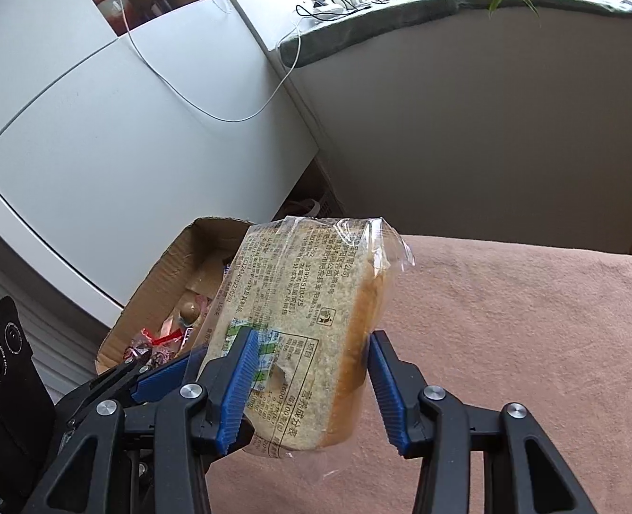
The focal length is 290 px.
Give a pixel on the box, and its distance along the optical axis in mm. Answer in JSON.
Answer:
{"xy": [156, 285], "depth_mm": 371}

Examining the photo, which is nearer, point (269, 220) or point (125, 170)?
point (125, 170)

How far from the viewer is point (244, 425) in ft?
0.309

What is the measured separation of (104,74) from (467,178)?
2.615 feet

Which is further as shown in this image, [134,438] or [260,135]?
[260,135]

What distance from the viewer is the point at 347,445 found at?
18.8 cm

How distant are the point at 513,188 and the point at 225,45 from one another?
2.457ft

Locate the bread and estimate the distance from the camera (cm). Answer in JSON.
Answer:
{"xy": [307, 304], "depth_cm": 11.1}

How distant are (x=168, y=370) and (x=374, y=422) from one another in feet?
0.496

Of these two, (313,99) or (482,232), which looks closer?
(313,99)

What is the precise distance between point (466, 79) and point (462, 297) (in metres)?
0.487

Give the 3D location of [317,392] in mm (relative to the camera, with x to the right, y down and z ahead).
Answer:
(1, 48, 96)

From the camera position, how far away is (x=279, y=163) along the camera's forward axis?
0.676m

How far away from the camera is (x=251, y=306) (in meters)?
0.125

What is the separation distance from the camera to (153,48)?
1.200ft

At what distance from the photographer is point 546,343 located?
16.4 centimetres

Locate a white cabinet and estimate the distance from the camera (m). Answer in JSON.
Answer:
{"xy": [118, 153], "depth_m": 0.364}

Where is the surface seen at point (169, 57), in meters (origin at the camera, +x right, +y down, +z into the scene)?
(-0.270, -0.374, 0.398)

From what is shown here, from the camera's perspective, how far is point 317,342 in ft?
0.337

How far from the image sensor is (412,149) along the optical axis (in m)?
0.656
